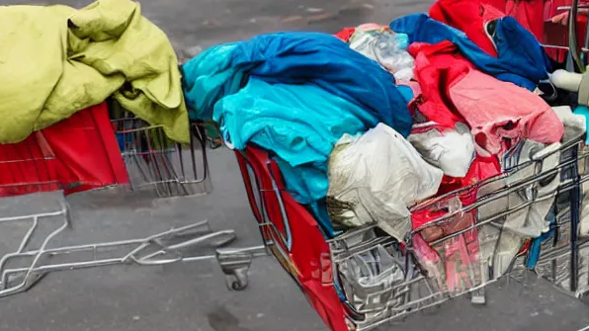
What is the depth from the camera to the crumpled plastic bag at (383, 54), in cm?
292.2
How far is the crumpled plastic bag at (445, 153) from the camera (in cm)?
243.8
